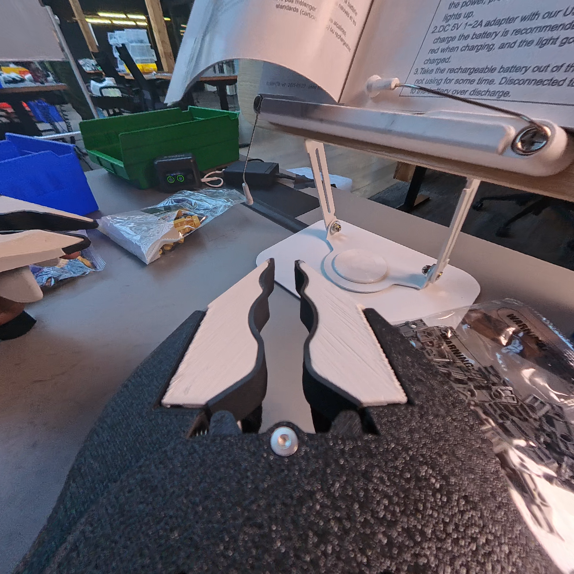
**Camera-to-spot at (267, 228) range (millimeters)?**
It's 377 mm away.

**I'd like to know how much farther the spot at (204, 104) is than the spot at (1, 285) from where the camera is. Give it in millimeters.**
Around 3874 mm deeper.

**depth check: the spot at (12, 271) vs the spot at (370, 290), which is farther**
The spot at (370, 290), it's more distant.

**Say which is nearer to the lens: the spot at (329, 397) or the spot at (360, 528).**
The spot at (360, 528) sits closer.

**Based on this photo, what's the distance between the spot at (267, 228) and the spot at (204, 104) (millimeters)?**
Around 4910 mm.

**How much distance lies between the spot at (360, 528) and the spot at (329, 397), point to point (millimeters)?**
I get 30 mm.

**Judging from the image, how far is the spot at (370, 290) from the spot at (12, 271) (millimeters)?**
Straight line: 291 mm.

